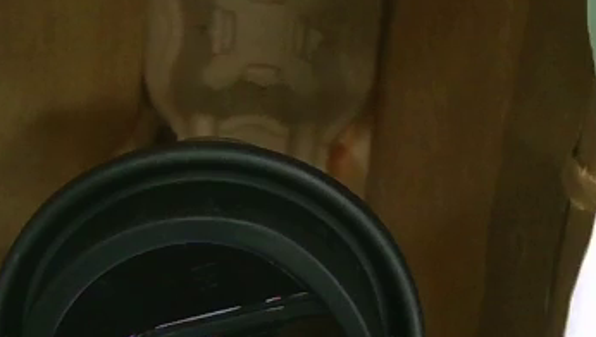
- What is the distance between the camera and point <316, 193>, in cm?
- 13.6 centimetres
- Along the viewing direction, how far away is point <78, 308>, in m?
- 0.127 metres
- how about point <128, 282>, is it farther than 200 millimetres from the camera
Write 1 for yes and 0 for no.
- 0
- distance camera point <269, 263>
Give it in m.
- 0.131 metres
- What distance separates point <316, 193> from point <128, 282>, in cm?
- 3.7 centimetres
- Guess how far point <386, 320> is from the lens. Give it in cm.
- 13.9 centimetres
